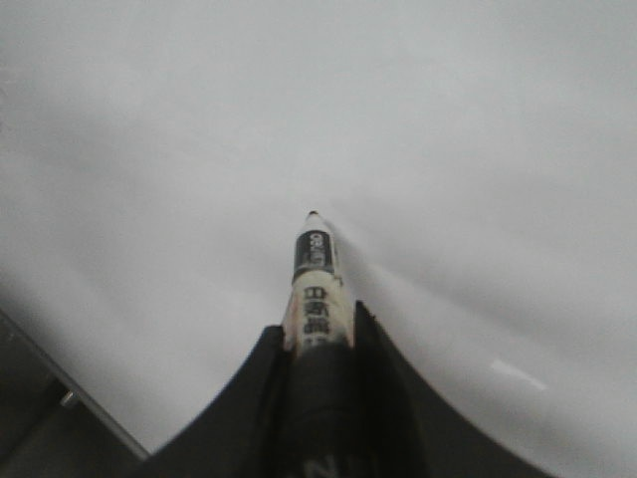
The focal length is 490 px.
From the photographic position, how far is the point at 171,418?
389mm

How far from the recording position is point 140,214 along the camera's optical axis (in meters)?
0.31

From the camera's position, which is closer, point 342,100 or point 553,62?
point 553,62

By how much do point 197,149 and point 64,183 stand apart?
159mm

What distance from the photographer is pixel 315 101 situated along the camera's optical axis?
0.20m

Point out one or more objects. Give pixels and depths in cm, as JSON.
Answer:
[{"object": "marker", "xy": [316, 278], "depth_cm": 14.0}]

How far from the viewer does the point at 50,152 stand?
0.35 metres

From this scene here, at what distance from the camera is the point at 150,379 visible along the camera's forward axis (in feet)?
1.27

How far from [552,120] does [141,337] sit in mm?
320

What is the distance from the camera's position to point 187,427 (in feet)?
0.24

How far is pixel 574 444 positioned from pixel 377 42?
0.537ft

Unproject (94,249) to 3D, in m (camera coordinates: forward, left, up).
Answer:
(0.367, 0.165, -0.016)

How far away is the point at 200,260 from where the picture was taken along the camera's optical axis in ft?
0.95

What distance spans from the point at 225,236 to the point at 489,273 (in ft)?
0.47

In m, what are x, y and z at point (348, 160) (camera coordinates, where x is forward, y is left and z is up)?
(0.199, -0.014, 0.027)

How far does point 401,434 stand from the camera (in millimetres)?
70

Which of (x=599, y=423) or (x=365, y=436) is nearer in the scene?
(x=365, y=436)

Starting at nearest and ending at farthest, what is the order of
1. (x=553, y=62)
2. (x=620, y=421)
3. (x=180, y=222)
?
1. (x=553, y=62)
2. (x=620, y=421)
3. (x=180, y=222)
